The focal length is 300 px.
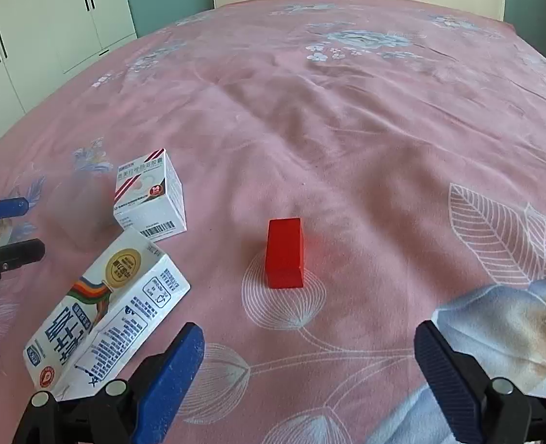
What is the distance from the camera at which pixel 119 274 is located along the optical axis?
0.523 feet

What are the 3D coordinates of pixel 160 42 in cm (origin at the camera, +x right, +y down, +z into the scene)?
(-46.1, -71.1, 96.2)

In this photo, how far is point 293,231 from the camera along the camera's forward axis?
7.04 inches

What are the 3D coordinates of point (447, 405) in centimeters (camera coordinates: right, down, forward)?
(5.2, 5.6, 6.6)

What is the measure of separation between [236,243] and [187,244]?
0.124 feet

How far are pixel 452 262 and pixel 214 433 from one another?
16.6 centimetres

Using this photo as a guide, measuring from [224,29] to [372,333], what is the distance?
3.346 feet

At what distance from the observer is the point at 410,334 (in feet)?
0.436

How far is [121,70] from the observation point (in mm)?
721

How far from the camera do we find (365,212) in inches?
8.04

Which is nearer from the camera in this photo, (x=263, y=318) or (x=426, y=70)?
(x=263, y=318)

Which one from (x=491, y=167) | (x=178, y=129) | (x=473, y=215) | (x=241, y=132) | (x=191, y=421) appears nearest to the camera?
(x=191, y=421)

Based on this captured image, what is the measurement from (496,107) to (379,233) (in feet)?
1.015

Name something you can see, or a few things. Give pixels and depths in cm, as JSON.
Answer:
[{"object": "red block", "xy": [285, 252], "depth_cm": 16.9}, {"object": "box", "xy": [151, 195], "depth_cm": 19.3}, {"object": "carton", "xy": [105, 315], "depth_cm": 13.6}]

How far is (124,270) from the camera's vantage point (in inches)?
6.32

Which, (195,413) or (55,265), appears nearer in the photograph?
(195,413)

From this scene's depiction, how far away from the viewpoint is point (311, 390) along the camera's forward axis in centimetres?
12.3

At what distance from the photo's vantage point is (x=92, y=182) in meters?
0.281
